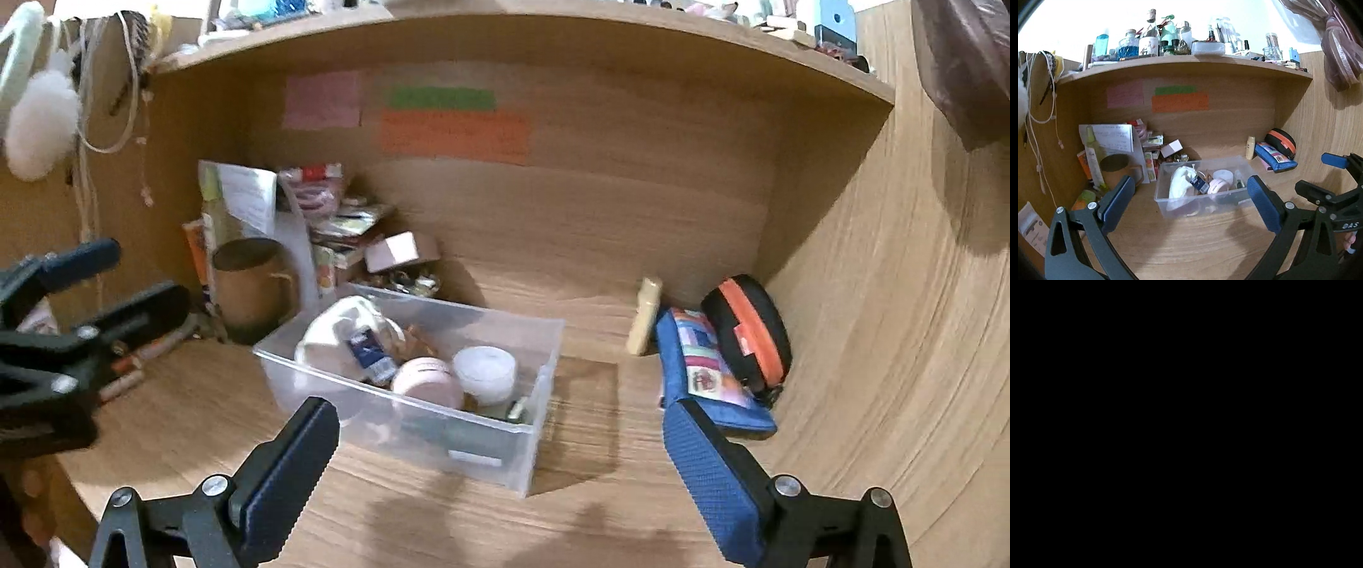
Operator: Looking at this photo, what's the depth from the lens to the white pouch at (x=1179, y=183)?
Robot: 0.282 m
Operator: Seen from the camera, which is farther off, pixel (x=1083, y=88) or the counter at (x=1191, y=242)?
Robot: pixel (x=1083, y=88)
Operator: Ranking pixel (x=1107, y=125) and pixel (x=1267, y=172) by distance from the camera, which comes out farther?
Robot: pixel (x=1267, y=172)
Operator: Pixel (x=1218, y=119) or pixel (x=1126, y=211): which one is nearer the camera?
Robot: pixel (x=1126, y=211)
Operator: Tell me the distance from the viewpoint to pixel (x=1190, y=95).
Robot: 0.468 m
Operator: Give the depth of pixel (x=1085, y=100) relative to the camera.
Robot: 0.374 m
